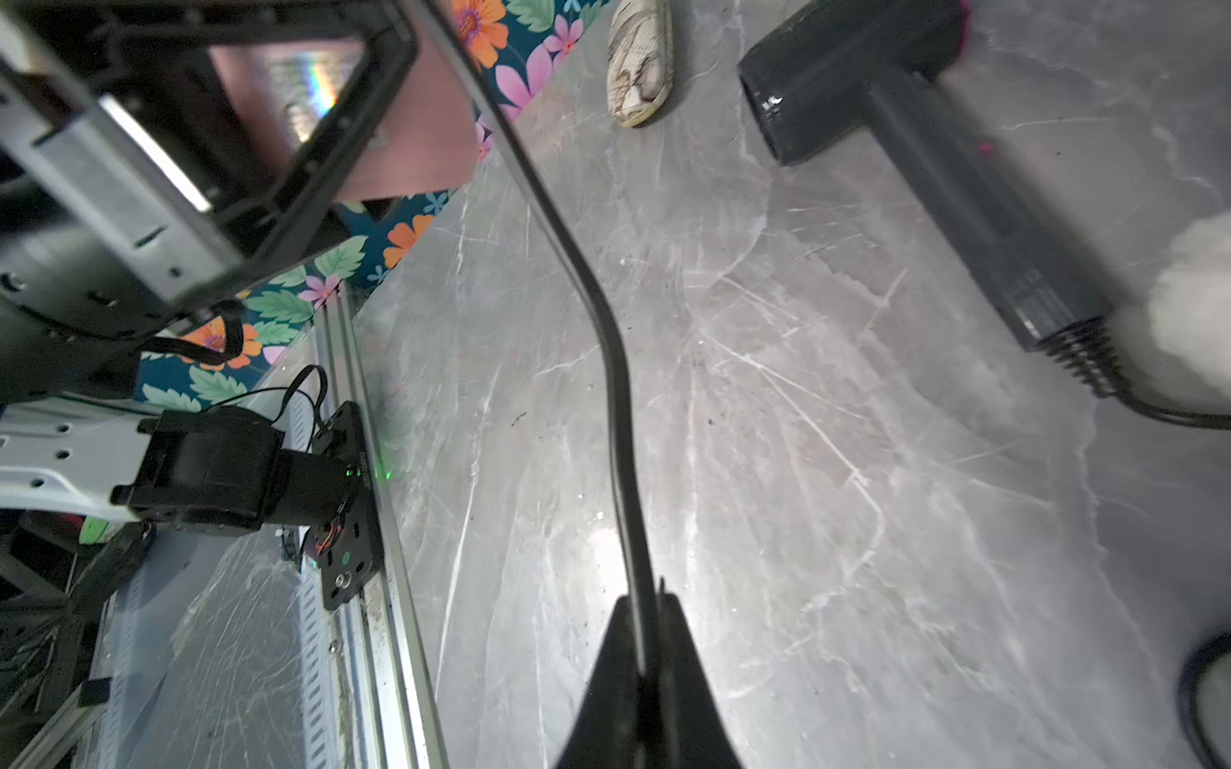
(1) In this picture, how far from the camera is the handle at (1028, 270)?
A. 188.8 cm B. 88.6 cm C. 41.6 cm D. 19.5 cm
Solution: D
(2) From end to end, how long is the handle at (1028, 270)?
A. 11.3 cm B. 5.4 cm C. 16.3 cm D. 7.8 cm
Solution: C
